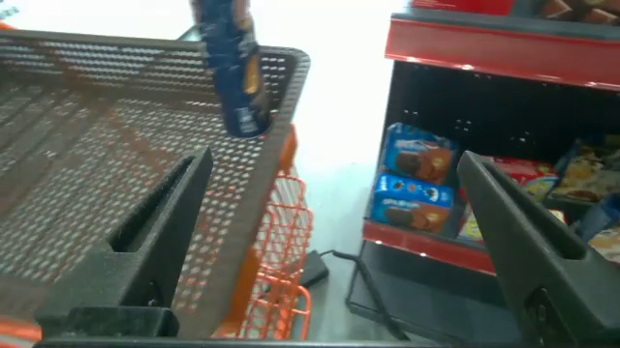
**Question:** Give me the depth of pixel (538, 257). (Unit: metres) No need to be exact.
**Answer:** Looks like 0.08 metres.

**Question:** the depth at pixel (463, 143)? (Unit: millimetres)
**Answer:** The depth is 713 millimetres.

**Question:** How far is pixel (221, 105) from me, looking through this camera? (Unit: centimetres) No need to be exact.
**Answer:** I'd say 35 centimetres.

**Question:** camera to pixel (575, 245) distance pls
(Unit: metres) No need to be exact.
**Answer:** Estimated at 0.08 metres.

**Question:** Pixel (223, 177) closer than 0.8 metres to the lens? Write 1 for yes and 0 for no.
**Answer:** 1

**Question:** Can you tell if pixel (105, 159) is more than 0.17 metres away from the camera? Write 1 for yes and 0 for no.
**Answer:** 1

